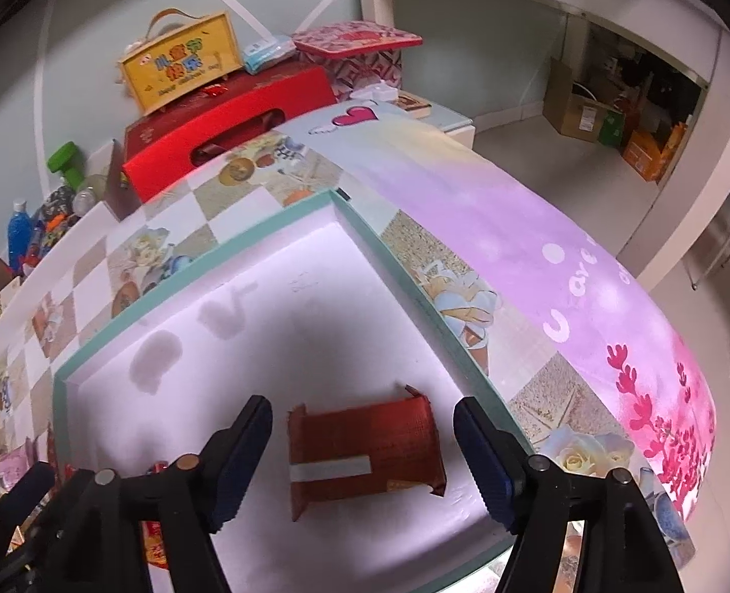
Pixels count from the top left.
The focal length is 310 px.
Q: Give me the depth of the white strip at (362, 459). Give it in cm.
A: Looks like 12.1 centimetres.
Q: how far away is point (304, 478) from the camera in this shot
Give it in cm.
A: 11.9 centimetres.
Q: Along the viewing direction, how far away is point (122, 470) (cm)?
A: Maybe 14.6 centimetres.
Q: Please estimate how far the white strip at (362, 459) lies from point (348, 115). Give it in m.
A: Somewhere around 0.359 metres.
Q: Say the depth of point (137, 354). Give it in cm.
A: Around 19.3 centimetres.
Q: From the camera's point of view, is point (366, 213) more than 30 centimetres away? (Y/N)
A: N
